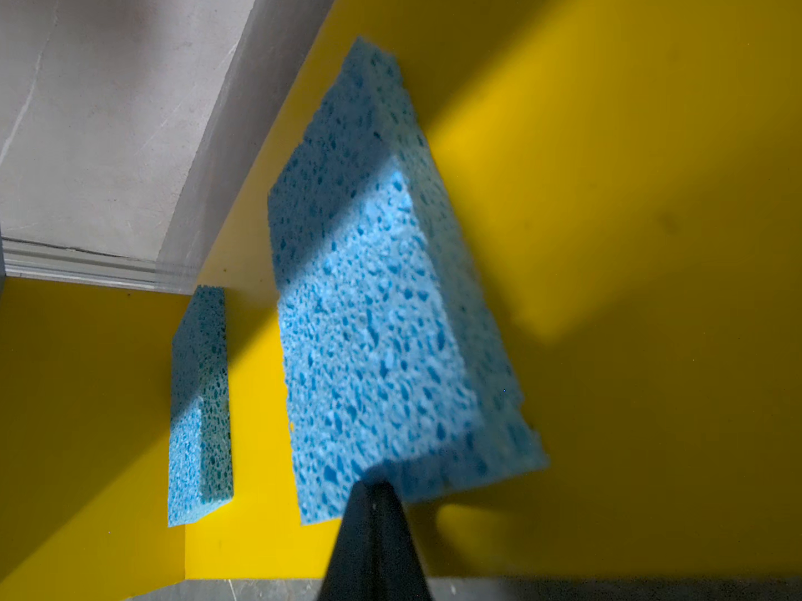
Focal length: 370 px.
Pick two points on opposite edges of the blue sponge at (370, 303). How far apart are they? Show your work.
True span ≈ 11.1 cm
Opposite edges: (315, 114), (427, 498)
Apparent span = √((427 − 315)² + (498 − 114)²) = 400 px
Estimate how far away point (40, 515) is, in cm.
21.5
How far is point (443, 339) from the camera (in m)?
0.08
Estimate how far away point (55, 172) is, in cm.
46.8
